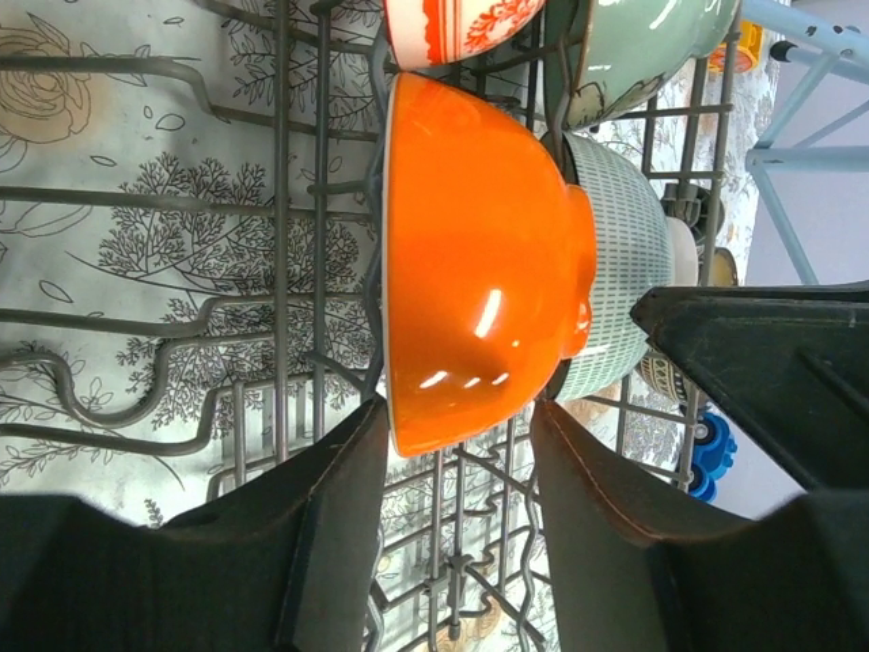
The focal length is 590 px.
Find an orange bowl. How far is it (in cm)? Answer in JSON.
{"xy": [490, 234], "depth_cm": 14.3}
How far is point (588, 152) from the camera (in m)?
0.210
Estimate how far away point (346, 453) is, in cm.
10.3
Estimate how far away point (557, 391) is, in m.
0.216
